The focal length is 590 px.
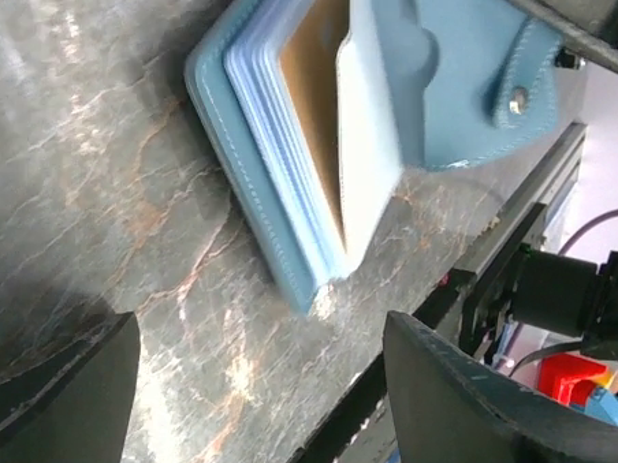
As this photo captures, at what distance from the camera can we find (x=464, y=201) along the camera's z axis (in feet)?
1.234

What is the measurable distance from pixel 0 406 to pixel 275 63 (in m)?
0.096

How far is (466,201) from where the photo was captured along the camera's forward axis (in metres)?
0.380

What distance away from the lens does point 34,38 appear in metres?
0.111

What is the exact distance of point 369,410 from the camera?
0.317 m

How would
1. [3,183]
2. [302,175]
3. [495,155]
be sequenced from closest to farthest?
[3,183], [302,175], [495,155]

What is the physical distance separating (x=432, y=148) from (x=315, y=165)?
7.1cm

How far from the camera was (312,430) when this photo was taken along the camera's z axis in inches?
10.26

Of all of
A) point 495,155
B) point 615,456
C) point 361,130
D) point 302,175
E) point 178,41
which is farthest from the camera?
point 495,155

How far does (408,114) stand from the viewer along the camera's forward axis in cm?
21.6

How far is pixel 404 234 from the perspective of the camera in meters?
0.299

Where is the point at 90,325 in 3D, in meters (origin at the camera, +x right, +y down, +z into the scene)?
(-0.052, 0.023, 0.138)

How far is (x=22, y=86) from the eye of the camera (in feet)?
0.364

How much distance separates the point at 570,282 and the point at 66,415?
448 mm

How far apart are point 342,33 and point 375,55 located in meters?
0.026

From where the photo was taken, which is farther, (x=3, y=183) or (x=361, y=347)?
(x=361, y=347)

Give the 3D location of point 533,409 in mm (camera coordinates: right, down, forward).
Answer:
(32, 26, 87)

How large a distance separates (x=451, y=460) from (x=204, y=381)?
104 mm

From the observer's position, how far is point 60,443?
0.089m

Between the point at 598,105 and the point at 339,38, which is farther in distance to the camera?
the point at 598,105

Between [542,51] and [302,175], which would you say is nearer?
[302,175]

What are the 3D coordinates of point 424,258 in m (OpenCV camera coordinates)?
(0.064, 0.016, 0.336)

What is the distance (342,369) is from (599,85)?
57.3 centimetres
